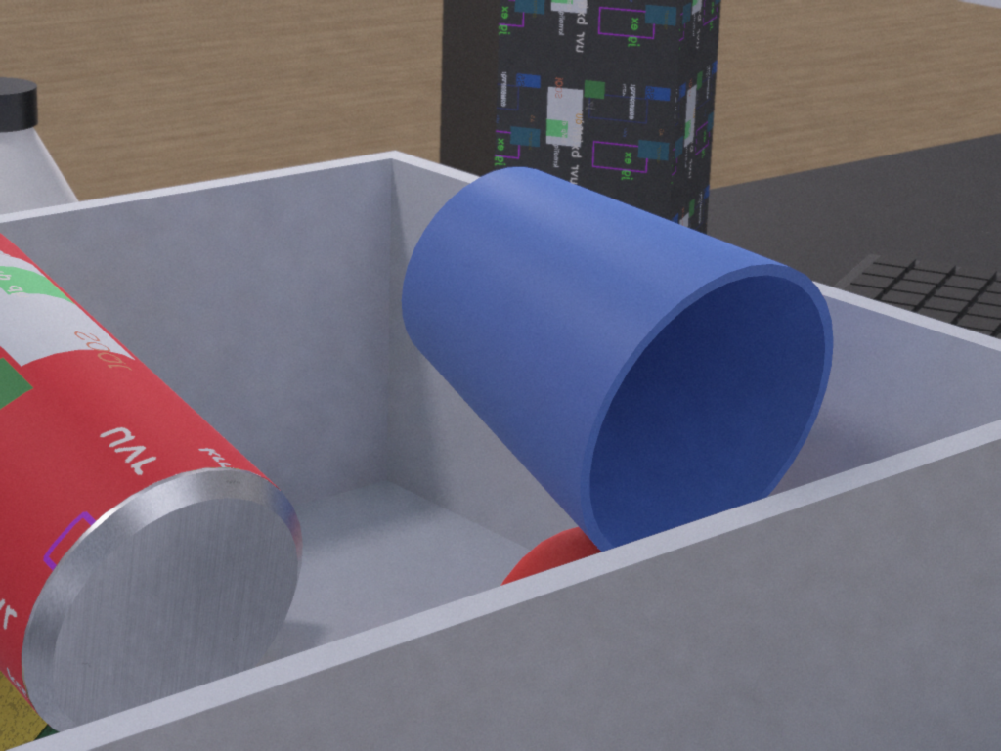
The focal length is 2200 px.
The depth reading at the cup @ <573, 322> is twenty-one inches.
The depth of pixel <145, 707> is fourteen inches.
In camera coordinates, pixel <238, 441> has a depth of twenty-nine inches.
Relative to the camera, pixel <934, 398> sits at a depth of twenty-three inches.
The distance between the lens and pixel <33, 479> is seventeen inches.
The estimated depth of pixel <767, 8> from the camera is two hundred twenty-two inches.
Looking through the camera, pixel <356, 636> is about sixteen inches away.
